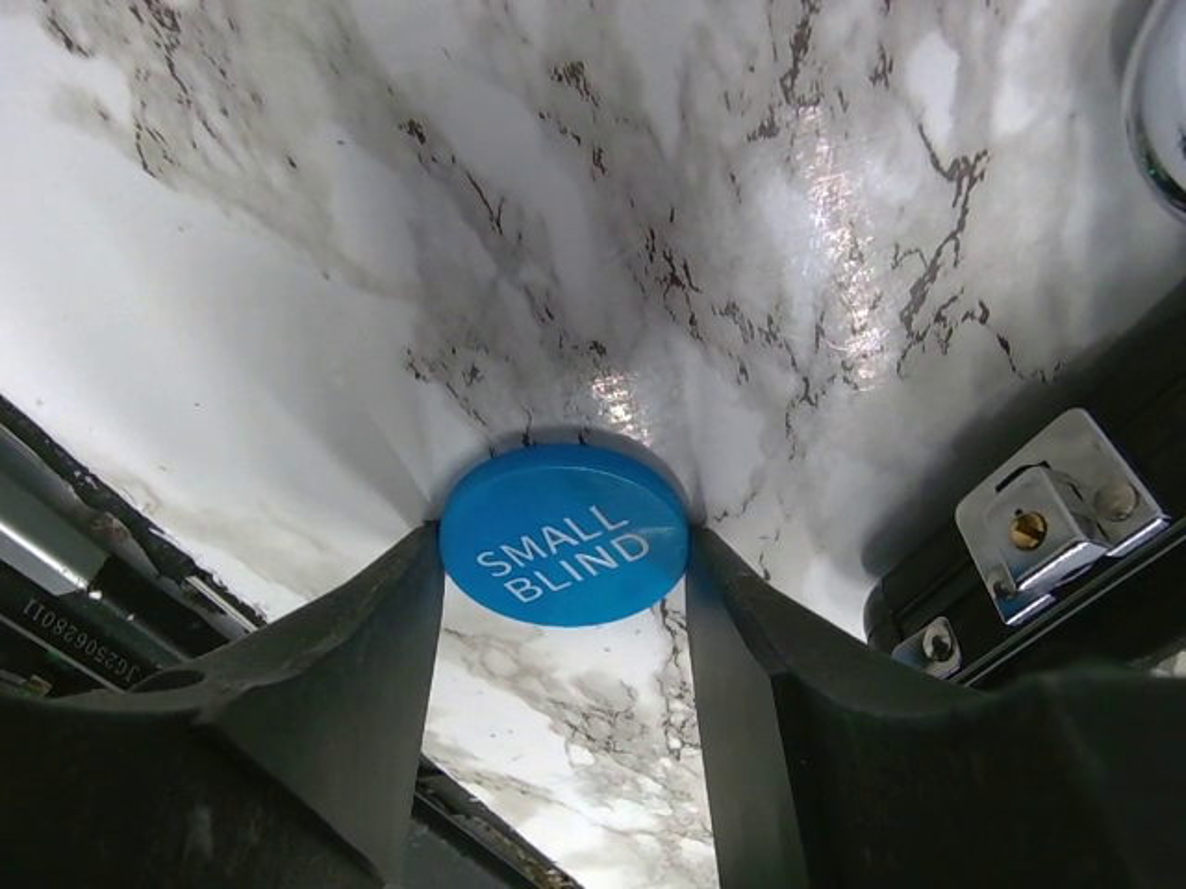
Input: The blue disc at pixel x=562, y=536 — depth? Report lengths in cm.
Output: 13.9 cm.
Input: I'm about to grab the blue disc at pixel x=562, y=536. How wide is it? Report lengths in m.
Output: 0.048 m.
